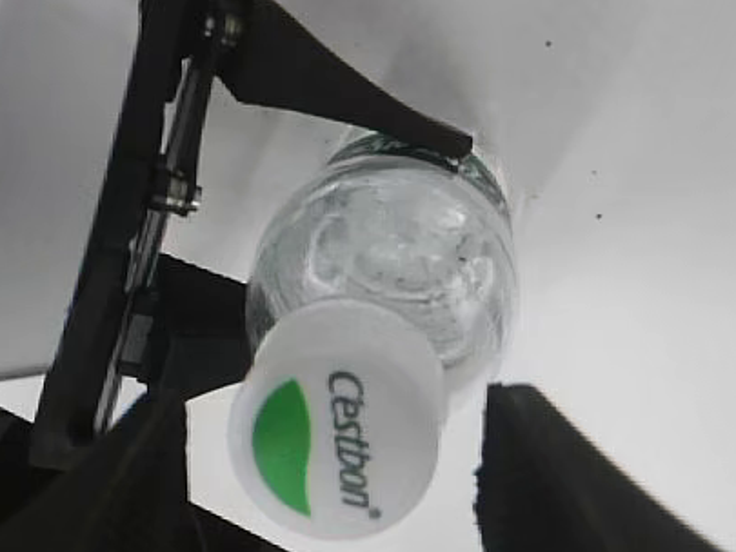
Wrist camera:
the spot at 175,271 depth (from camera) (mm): 249
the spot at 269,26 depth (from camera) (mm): 202
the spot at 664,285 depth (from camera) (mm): 296
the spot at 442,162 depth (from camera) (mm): 237
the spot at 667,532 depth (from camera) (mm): 84
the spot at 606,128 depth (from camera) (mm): 285
